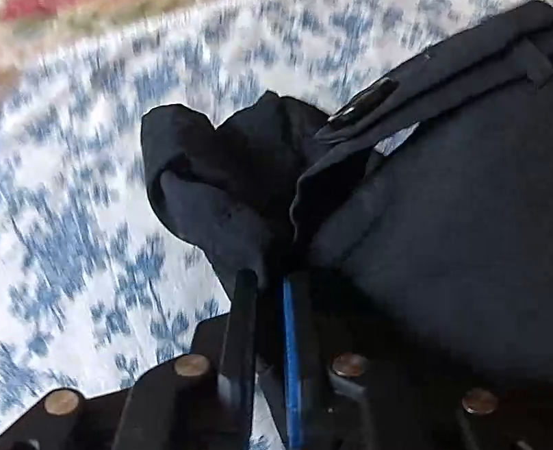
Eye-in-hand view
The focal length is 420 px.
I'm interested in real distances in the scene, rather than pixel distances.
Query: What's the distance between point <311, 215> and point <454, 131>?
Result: Best guess: 2.1 inches.
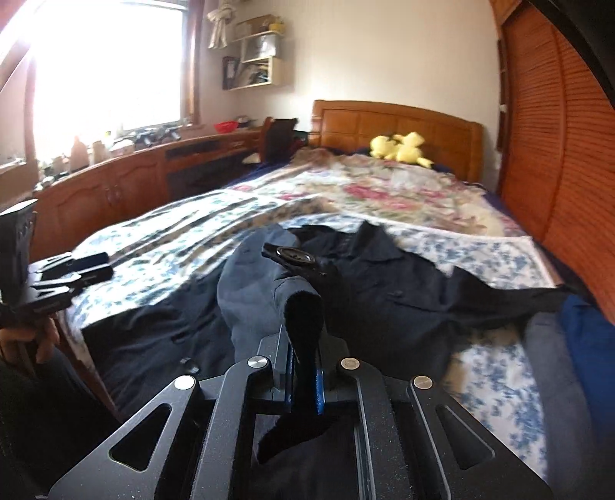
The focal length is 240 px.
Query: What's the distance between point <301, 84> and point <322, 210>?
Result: Best guess: 67.6 inches.
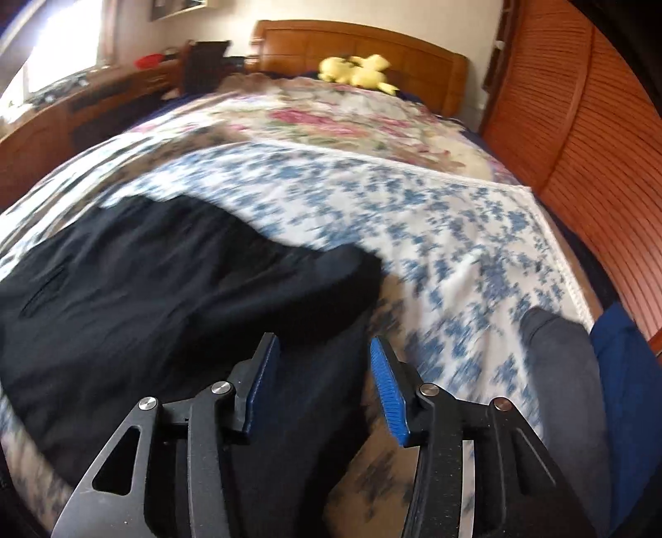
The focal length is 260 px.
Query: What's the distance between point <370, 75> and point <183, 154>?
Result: Best guess: 48.4 inches.
